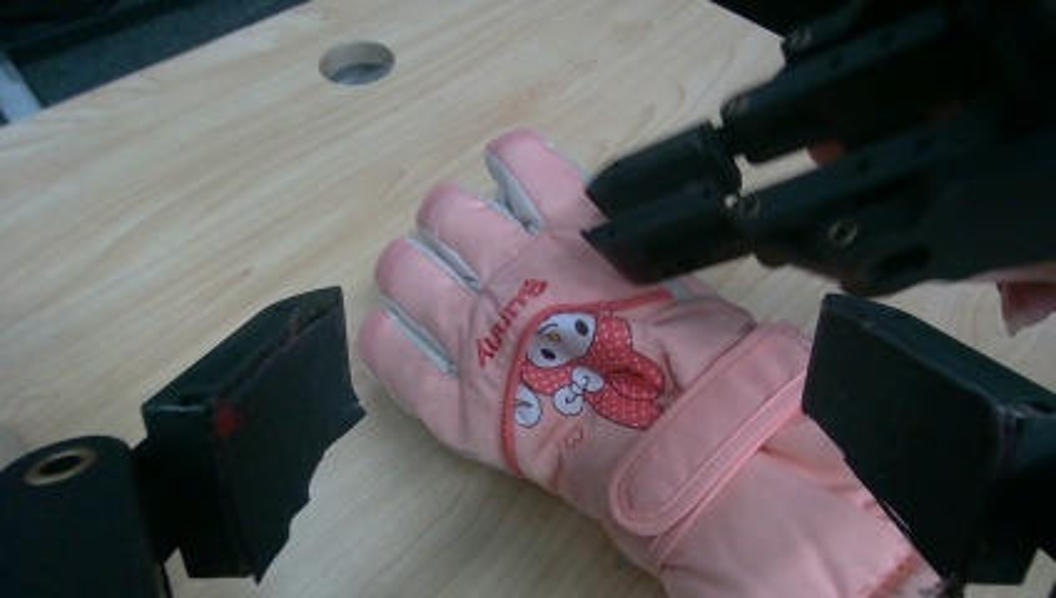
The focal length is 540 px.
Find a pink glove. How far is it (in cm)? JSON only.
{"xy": [613, 387], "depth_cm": 15.9}
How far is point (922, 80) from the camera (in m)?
0.124
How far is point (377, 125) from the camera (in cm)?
32.9
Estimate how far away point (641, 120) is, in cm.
34.2
